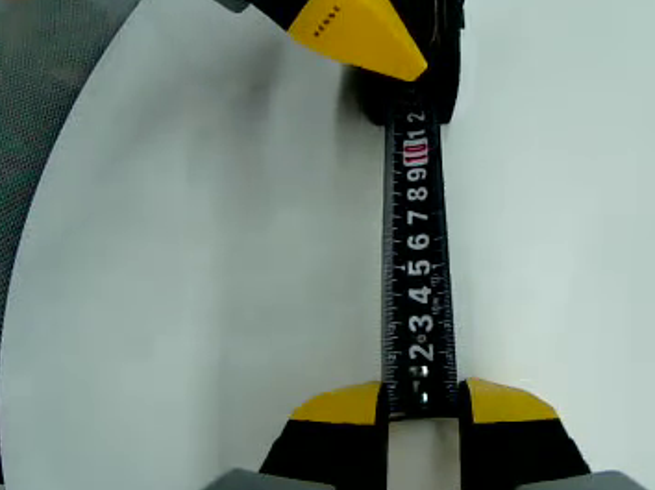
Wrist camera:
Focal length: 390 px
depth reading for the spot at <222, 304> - 16.7 centimeters
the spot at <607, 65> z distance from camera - 15.3 centimeters
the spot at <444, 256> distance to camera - 12.4 centimeters
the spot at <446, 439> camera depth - 12.1 centimeters
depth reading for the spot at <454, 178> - 15.6 centimeters
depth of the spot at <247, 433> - 14.3 centimeters
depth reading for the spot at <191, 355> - 16.2 centimeters
